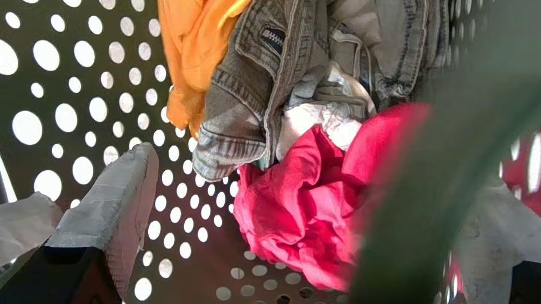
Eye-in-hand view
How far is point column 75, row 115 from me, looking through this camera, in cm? 18.5 cm
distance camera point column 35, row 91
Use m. 0.168 m
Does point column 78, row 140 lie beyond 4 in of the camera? yep
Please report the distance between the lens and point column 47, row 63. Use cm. 17.3 cm
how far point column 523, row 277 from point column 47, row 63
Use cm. 20.2 cm
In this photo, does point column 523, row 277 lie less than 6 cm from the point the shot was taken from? nope
